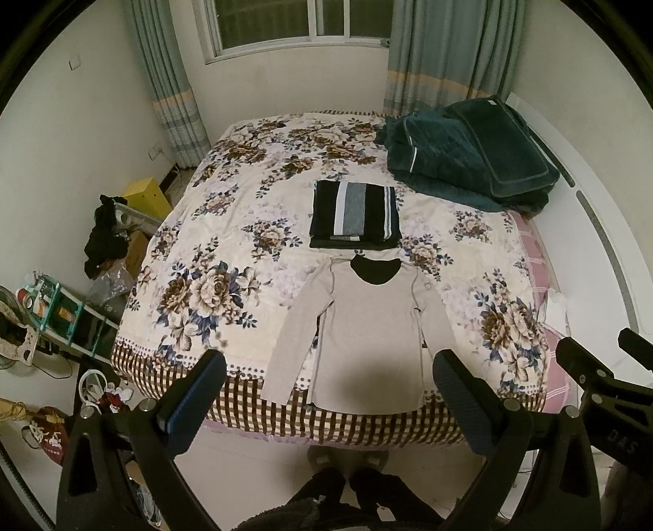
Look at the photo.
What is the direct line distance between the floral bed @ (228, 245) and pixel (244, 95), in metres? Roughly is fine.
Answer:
1.40 m or so.
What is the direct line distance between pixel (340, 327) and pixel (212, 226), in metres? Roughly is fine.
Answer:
0.66 m or so.
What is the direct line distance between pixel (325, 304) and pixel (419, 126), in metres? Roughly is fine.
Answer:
0.91 m or so.
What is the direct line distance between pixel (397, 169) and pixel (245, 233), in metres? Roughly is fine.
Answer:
0.70 m or so.
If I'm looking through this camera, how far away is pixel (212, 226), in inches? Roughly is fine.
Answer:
I'd estimate 38 in.
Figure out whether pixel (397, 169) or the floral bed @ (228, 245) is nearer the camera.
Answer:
the floral bed @ (228, 245)
